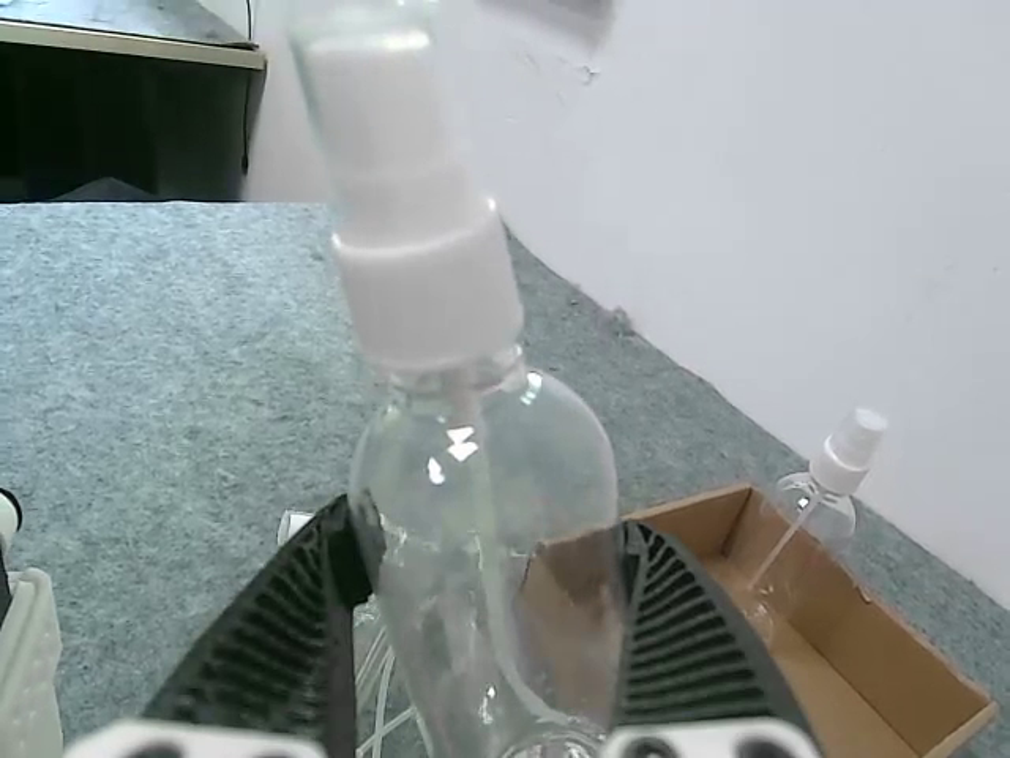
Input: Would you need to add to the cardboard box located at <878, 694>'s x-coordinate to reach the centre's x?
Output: no
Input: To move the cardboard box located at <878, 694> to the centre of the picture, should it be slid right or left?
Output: left
